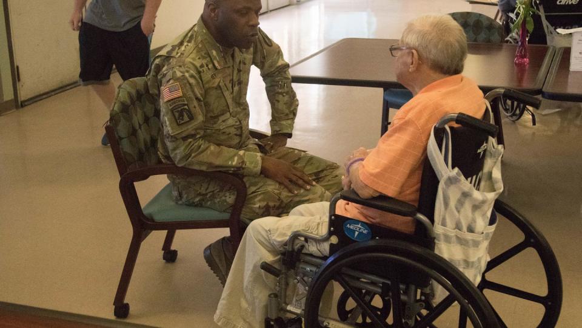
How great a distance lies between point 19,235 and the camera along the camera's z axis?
3.28 metres

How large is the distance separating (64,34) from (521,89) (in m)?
4.15

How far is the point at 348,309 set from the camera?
8.62 ft

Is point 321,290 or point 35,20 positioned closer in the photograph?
point 321,290

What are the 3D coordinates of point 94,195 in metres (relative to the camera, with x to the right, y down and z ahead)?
(-1.07, 0.17, 3.73)

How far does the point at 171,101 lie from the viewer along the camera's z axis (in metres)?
2.28

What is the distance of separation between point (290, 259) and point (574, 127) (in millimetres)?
3394

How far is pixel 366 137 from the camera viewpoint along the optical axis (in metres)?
4.65

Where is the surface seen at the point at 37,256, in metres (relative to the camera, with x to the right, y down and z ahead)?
(-1.14, 0.42, 3.08)

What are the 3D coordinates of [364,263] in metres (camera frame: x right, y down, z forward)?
(0.21, 0.28, 1.95)

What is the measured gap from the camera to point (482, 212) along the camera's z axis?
1819 mm

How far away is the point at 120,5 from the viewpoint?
13.9 feet

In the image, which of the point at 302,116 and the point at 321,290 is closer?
the point at 321,290

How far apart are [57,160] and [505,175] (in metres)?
2.69

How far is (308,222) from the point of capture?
213 centimetres

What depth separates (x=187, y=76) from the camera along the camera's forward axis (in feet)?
7.64

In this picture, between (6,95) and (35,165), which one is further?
(6,95)

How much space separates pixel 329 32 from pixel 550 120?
180 inches

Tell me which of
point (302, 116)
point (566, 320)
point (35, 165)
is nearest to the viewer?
point (566, 320)

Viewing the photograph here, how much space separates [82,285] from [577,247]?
7.12 feet

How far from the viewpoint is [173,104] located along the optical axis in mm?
2281

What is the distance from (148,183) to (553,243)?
7.10ft

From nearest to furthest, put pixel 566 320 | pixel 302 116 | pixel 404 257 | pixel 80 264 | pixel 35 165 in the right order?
pixel 404 257 < pixel 566 320 < pixel 80 264 < pixel 35 165 < pixel 302 116
